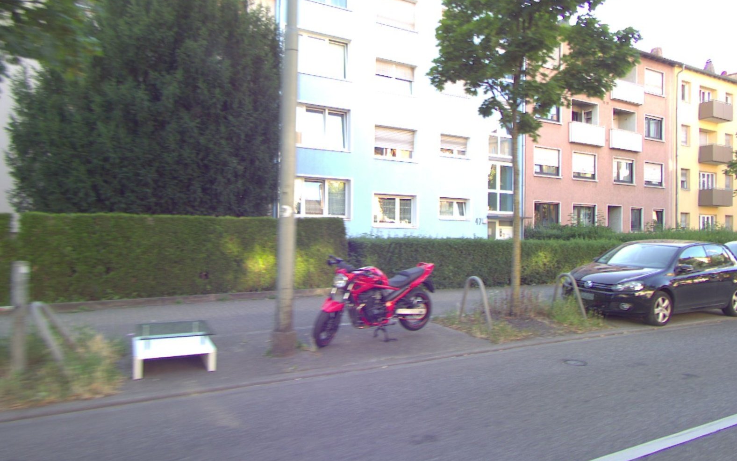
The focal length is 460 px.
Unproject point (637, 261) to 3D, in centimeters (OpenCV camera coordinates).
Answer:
(516, 57, 913)

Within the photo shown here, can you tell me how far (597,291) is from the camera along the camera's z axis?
341 inches

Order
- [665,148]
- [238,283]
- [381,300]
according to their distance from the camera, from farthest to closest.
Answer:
[665,148], [238,283], [381,300]

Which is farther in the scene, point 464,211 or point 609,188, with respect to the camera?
point 609,188

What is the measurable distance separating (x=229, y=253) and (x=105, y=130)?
3.59m

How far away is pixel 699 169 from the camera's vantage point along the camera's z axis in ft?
106

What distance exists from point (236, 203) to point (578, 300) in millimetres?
8023

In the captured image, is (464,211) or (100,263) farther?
(464,211)

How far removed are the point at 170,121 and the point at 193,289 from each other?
11.9 ft

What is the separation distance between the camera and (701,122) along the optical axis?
32.3 meters

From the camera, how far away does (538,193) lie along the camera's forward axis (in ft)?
80.7

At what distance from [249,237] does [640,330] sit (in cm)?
749

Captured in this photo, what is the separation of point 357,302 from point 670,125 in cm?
3180

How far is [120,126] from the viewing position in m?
9.84

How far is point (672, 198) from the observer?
30460 mm

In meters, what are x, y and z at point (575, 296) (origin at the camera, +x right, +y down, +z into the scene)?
(3.76, 1.15, 8.61)

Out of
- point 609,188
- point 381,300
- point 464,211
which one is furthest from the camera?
point 609,188

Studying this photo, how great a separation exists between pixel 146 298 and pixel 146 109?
4.18 metres

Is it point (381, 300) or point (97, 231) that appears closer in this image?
point (381, 300)

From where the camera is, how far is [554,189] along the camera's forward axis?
25.2 meters

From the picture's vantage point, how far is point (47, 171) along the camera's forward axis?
31.8 ft

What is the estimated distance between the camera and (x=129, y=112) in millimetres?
10074

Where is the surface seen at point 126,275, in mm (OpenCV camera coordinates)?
(-4718, 836, 8745)
